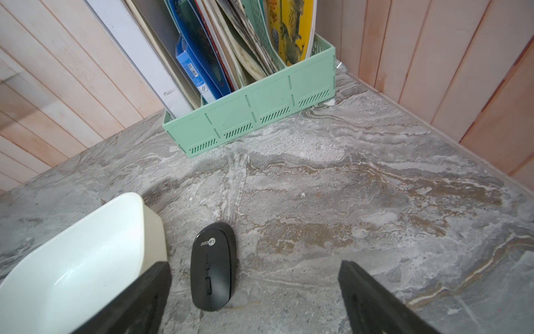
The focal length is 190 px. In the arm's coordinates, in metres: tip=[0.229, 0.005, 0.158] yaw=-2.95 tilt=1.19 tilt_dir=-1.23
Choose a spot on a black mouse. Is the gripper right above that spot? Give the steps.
Black mouse: at (214, 265)
Going straight down, the gripper lands at: (305, 304)
Error right in the picture ≈ -0.102 m
Error up in the picture ≈ 0.037 m
Picture right, in the arm's axes = (cos(yaw), sin(yaw)) = (cos(-2.95), sin(-2.95)) = (-0.982, -0.190)
Picture up, in the arm's axes = (-sin(yaw), cos(yaw)) = (0.190, -0.982)
Move = error right × picture right + error up × picture up = -0.102 × (-0.982, -0.190) + 0.037 × (0.190, -0.982) = (0.107, -0.017) m
Target = tip + move = (0.229, 0.005) + (0.107, -0.017) = (0.336, -0.012) m
Length of the move = √(0.107² + (-0.017)²) = 0.108 m
Lined up (within 0.02 m)? 0.108 ≥ 0.02, so no
